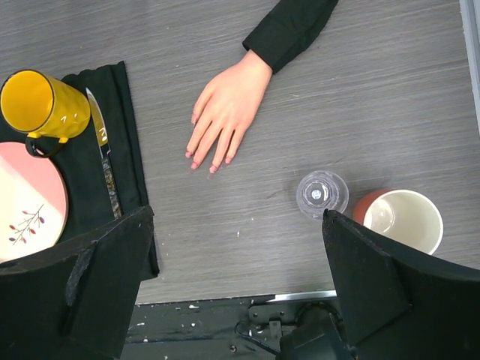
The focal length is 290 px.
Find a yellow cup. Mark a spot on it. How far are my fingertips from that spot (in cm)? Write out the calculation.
Where the fingertips would meet: at (235, 215), depth: about 14.9 cm
Yellow cup: at (40, 106), depth: about 46.5 cm
Forward = object depth - fingertip depth = 46.5 - 14.9 = 31.6 cm
Right of the fingertips: about -31.7 cm
Down from the fingertips: about -13.4 cm
Total distance = sqrt(forward^2 + right^2 + down^2) = sqrt(31.6^2 + (-31.7)^2 + (-13.4)^2) = 46.7 cm
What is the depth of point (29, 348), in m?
0.068
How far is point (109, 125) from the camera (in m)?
0.472
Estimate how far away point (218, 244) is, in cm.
45.5
